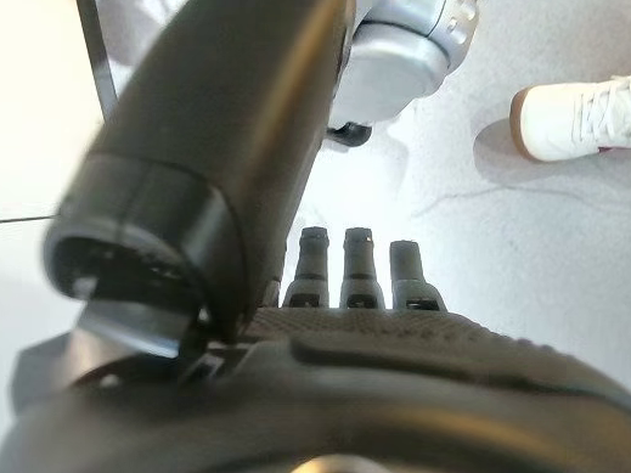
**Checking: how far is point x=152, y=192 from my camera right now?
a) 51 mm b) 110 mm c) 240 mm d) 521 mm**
a)

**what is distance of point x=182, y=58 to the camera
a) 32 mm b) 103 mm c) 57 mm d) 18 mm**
c)

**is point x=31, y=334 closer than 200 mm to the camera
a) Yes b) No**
b)

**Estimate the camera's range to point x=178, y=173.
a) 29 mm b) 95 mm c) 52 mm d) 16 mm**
c)

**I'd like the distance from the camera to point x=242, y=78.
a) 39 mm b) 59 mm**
b)

